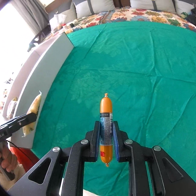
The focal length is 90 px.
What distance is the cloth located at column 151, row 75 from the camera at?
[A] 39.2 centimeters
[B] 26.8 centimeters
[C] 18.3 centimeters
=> C
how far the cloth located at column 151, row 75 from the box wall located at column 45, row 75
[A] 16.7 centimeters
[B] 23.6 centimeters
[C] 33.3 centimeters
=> C
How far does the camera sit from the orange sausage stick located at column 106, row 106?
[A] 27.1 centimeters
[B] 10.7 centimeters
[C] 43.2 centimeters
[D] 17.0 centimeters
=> B
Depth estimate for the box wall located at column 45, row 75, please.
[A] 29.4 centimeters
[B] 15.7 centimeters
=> A
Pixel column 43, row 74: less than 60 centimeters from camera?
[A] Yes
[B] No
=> A
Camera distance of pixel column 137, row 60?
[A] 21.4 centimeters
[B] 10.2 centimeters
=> A
